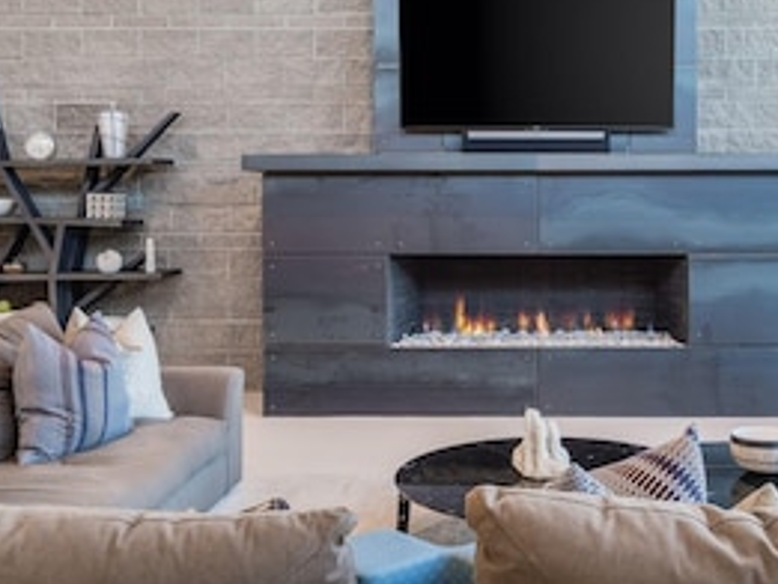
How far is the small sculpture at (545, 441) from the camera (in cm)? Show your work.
Edge pixels: (537, 409), (537, 482)
Real span ≈ 21.6 cm
Apparent span = 482 - 409 = 73 px
Focal length ≈ 970 px
Depth = focal length × real span / apparent span = 970 × 21.6 / 73 = 287.0 cm
